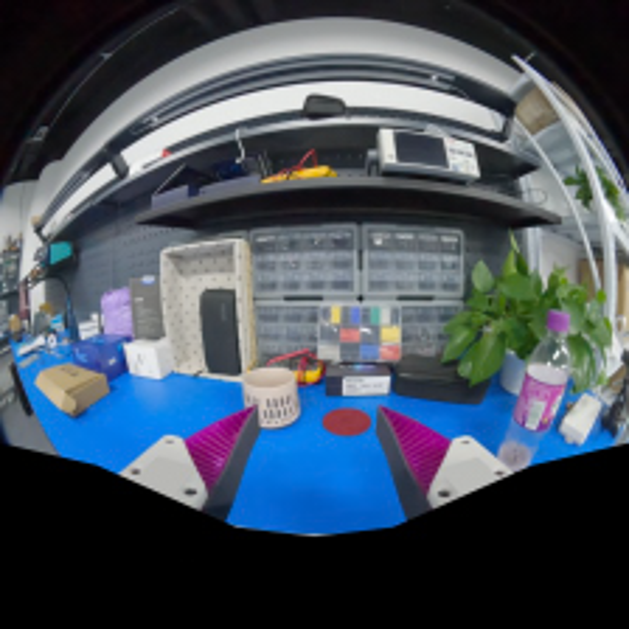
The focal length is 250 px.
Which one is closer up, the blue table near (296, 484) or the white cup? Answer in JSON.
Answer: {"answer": "blue table"}
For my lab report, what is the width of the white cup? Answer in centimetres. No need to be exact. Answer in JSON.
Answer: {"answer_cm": 9}
